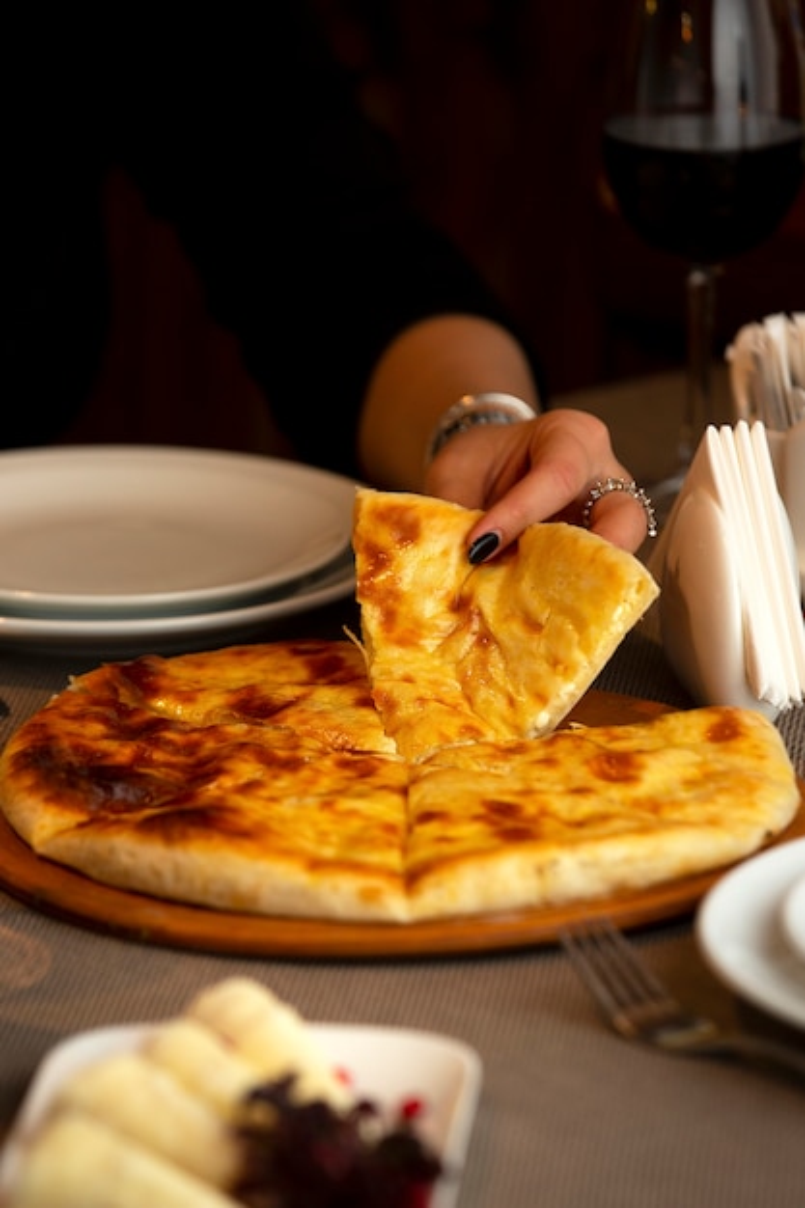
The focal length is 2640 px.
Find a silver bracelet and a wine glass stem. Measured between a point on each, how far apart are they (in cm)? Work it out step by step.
Silver bracelet: pixel (477, 415), depth: about 129.4 cm
Wine glass stem: pixel (699, 357), depth: about 140.1 cm
Offset in the image plane: about 12.7 cm
Depth offset = 140.1 - 129.4 = 10.7 cm
Total distance = sqrt(offset in the image plane^2 + depth offset^2) = sqrt(12.7^2 + 10.7^2) = 16.6 cm
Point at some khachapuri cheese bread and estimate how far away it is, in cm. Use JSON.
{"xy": [485, 620], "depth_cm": 109.5}
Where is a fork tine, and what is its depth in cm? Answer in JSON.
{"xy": [612, 969], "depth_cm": 89.6}
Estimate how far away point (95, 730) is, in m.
1.039
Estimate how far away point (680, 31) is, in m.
1.293
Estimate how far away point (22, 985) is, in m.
0.916
